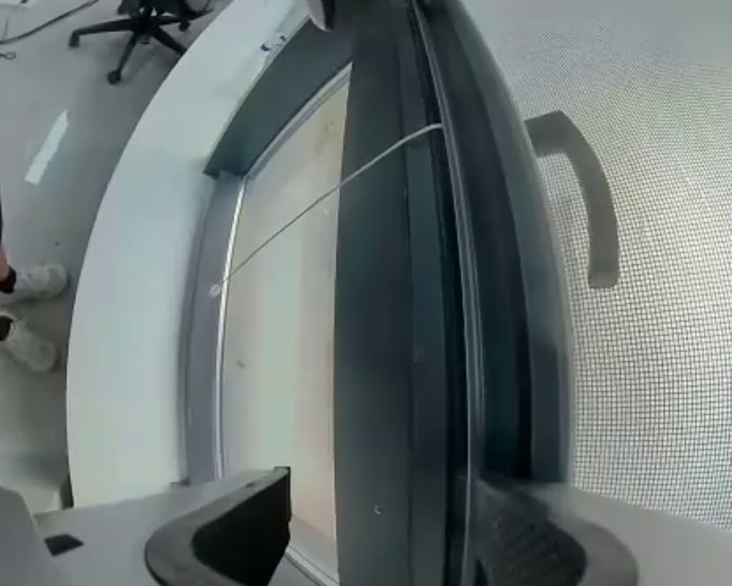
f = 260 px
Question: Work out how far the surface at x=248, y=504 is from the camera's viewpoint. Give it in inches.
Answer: 2.7 inches.

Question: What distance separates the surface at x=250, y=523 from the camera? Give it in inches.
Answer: 2.6 inches.

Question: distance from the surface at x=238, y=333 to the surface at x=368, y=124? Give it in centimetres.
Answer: 55.2 centimetres.

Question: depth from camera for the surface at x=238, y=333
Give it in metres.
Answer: 0.598 metres.

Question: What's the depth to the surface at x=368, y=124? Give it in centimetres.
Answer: 19.4 centimetres.

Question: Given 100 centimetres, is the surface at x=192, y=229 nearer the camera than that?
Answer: Yes.

